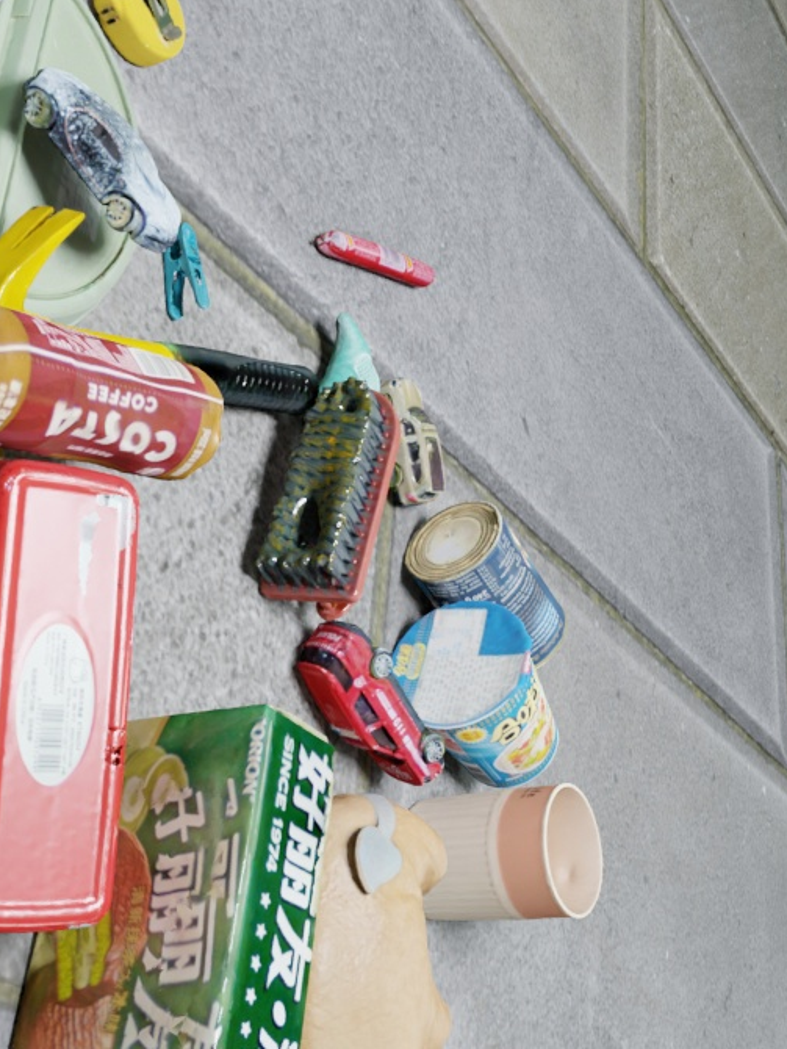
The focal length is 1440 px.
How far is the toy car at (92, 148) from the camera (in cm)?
70.4
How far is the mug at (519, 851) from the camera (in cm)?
92.9
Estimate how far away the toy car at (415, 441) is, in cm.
99.7
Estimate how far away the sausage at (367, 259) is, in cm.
102.3
